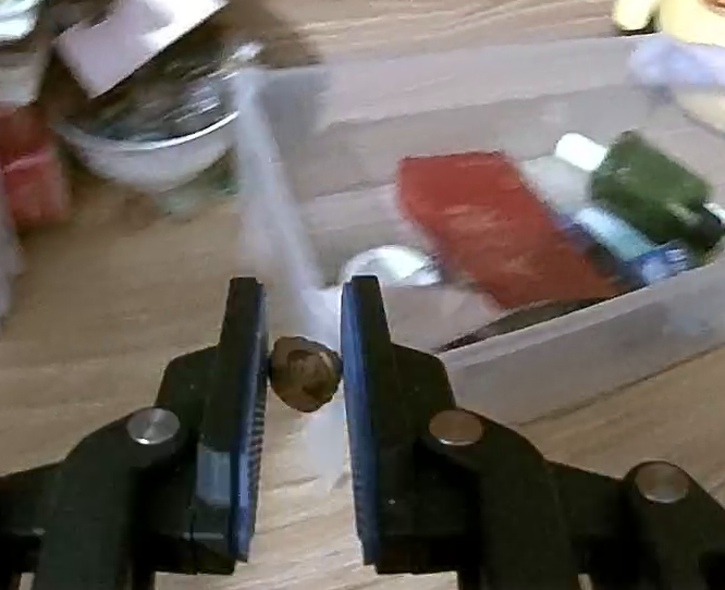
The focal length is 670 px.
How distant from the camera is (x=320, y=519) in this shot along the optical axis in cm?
23.4

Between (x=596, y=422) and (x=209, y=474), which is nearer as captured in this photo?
(x=209, y=474)

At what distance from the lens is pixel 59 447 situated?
0.780ft

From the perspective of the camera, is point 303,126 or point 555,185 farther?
point 555,185

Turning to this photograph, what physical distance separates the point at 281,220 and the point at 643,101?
0.873 feet

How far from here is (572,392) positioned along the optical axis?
25.9 centimetres

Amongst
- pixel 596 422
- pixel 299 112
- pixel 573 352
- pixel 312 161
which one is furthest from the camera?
pixel 312 161

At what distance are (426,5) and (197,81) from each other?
0.172 m

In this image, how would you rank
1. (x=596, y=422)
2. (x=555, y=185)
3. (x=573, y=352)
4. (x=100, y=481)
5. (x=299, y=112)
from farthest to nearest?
1. (x=555, y=185)
2. (x=299, y=112)
3. (x=596, y=422)
4. (x=573, y=352)
5. (x=100, y=481)

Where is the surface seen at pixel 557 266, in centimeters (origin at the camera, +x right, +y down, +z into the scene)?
(7.8, -0.9, 26.0)

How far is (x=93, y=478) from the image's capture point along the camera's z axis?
7.0 centimetres

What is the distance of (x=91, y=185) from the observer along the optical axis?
13.01 inches

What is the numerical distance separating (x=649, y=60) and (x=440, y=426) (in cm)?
34.2

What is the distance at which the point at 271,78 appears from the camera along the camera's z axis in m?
0.278

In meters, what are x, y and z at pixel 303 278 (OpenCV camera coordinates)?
(-0.018, -0.005, 0.205)

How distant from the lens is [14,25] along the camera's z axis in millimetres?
192

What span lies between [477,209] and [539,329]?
0.342 feet

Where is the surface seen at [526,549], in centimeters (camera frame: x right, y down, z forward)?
(1.7, 2.6, 6.3)

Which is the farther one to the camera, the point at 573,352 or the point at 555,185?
the point at 555,185

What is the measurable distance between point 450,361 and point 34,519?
13.7 cm

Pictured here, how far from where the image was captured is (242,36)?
364 millimetres

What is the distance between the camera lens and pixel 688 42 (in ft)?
1.133

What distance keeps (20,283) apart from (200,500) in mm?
258
